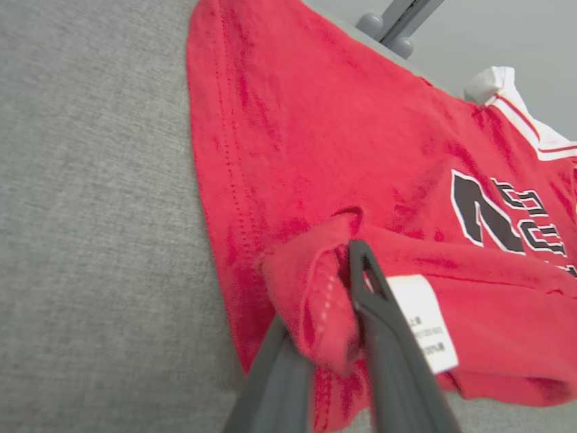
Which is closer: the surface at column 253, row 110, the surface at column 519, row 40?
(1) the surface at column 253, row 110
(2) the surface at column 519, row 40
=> 1
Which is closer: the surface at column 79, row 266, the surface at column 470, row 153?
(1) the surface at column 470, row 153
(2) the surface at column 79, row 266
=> 2
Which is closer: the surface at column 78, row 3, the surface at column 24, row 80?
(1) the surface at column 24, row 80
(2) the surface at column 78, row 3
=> 1
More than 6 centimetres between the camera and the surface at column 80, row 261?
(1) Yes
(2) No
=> 1
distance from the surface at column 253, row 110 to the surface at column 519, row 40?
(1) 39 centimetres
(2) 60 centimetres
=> 2
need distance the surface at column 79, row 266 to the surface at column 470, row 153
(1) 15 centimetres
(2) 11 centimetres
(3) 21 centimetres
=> 3
